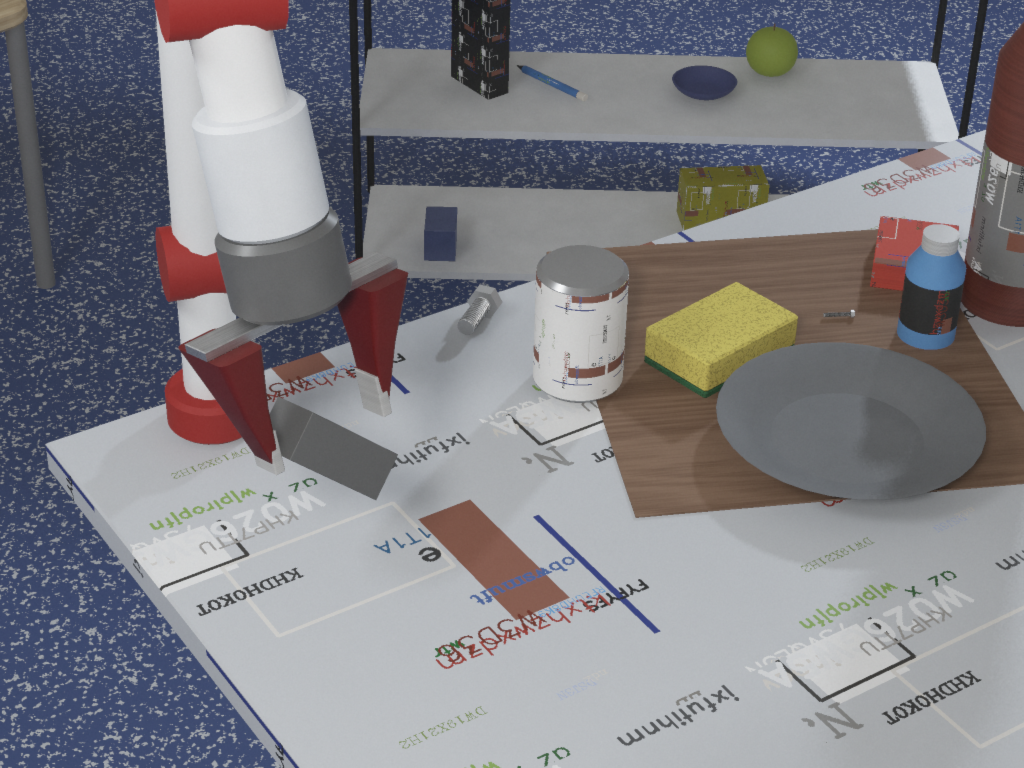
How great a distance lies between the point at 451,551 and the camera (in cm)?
158.8

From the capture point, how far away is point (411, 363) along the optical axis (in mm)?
1788

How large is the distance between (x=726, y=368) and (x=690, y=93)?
1498mm

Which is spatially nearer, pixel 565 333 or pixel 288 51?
pixel 565 333

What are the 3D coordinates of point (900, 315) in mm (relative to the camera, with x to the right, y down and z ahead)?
(331, -58, 1825)

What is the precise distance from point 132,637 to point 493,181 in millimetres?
1204

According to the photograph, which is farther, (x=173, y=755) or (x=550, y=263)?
(x=173, y=755)

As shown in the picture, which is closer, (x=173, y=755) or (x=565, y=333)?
(x=565, y=333)

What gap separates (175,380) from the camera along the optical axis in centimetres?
170.0

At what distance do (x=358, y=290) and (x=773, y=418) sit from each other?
1.942 feet

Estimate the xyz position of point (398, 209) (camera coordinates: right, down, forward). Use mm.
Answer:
(-181, -278, 3412)

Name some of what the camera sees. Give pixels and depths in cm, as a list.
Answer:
- bottle [932,290]: 178.5 cm
- sponge [717,337]: 176.3 cm

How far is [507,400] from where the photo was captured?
5.733 feet

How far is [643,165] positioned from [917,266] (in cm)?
180.8

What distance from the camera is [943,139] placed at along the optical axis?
3.128 metres

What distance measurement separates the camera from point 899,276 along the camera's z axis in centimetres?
188.5

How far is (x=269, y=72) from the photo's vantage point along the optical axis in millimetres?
1128

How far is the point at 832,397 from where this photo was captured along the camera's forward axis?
1750 millimetres
